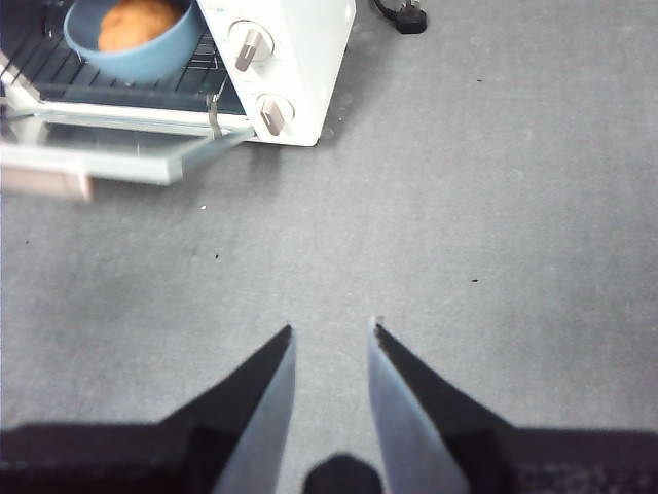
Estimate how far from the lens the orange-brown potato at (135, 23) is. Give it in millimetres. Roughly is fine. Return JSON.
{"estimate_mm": 407}
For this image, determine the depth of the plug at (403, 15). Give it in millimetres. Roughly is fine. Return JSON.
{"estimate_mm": 567}
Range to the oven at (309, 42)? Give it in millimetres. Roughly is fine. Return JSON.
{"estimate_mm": 402}
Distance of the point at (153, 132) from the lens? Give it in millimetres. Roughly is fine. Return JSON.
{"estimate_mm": 542}
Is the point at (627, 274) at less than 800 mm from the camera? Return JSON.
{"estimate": true}
